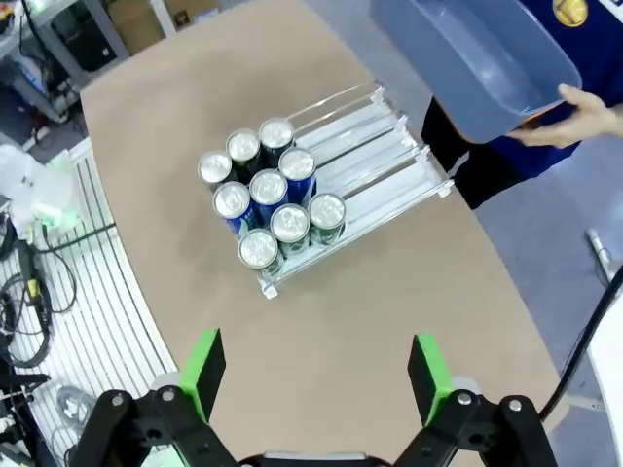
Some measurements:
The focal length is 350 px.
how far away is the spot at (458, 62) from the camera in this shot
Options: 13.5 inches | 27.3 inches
13.5 inches
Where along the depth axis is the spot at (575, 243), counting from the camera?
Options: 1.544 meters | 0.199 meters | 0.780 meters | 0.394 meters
1.544 meters
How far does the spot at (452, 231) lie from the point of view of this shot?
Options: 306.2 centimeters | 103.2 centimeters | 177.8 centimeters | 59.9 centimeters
59.9 centimeters
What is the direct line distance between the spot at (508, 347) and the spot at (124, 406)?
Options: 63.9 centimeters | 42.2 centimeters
63.9 centimeters
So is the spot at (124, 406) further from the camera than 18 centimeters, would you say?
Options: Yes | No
No
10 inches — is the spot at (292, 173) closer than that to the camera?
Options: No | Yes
No
